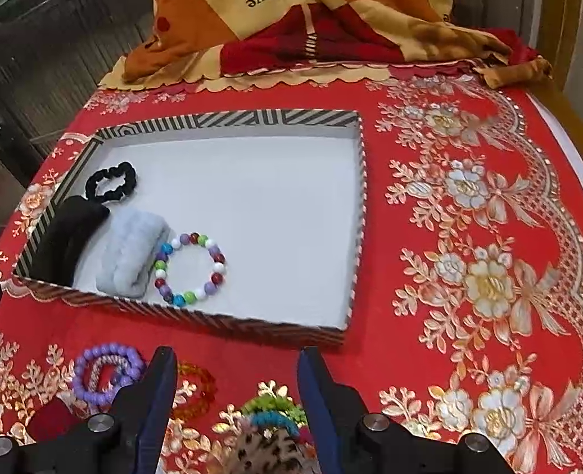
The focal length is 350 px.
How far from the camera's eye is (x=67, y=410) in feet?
0.681

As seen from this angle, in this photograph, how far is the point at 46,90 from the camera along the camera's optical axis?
31.92 inches

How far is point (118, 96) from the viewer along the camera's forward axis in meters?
0.522

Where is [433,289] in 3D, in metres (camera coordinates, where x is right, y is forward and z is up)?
(0.114, 0.259, -0.039)

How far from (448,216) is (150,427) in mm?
296

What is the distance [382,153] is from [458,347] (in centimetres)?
20.9

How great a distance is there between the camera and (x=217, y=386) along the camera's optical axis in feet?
0.759

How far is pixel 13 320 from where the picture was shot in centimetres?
28.0

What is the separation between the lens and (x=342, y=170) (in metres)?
0.337

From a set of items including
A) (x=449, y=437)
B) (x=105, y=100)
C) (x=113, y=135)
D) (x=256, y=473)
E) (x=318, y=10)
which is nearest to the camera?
(x=256, y=473)

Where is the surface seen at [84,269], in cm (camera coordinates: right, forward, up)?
(-20.7, 30.4, -3.0)

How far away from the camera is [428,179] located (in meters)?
0.326

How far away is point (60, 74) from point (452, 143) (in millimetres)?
1006

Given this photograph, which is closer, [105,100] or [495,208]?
[495,208]

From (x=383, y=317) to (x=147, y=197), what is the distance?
26.7cm

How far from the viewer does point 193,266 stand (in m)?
0.291

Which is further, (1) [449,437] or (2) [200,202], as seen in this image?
(2) [200,202]

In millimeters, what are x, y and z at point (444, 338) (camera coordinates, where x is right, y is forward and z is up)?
(117, 235, -72)

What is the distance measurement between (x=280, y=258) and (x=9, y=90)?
1145mm

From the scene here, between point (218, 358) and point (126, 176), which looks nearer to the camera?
point (218, 358)

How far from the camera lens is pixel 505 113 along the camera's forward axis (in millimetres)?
384

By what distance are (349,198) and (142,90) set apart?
0.421 metres

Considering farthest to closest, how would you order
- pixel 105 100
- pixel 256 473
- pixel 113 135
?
1. pixel 105 100
2. pixel 113 135
3. pixel 256 473
